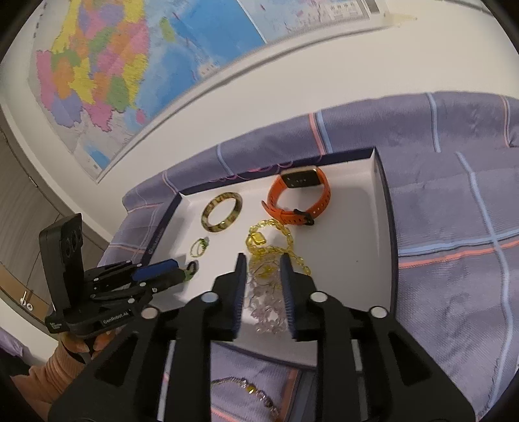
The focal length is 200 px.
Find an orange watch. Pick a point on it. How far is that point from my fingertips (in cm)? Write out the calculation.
Where the fingertips would meet: at (263, 263), depth ≈ 12.9 cm
Orange watch: at (301, 176), depth ≈ 20.6 cm
Ahead = object depth − fingertip depth = 20.6 − 12.9 = 7.7 cm
Right of the fingertips ≈ 4.1 cm
Down from the fingertips ≈ -7.1 cm
Distance = √(ahead² + right² + down²) = √(7.7² + 4.1² + (-7.1)²) = 11.2 cm
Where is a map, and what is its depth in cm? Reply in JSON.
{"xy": [159, 52], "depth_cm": 20.2}
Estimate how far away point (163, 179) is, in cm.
41.4
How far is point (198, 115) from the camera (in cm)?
29.5
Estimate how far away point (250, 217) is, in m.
0.23
